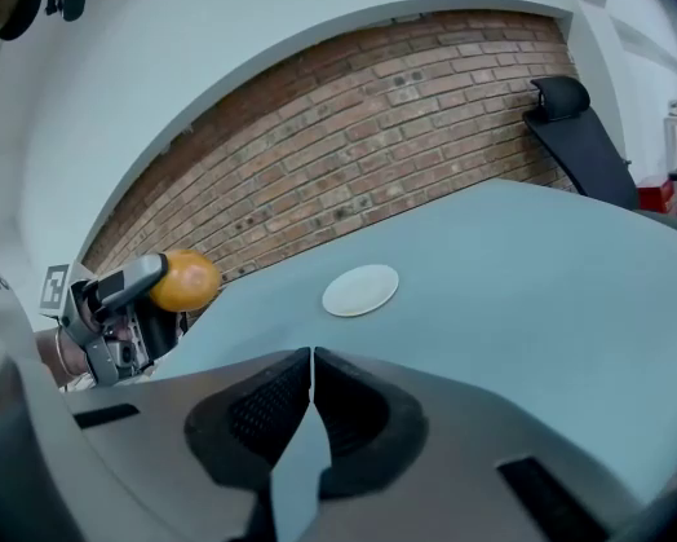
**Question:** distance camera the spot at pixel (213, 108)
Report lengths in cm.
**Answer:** ~50.1 centimetres

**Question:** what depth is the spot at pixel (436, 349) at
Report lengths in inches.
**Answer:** ~8.9 inches

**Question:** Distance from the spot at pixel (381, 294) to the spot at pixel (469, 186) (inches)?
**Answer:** ~25.0 inches

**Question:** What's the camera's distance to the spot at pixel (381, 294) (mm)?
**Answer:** ~349 millimetres

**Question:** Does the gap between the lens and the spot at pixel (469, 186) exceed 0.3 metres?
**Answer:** yes

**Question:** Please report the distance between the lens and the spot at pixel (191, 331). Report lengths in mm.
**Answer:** ~532 millimetres

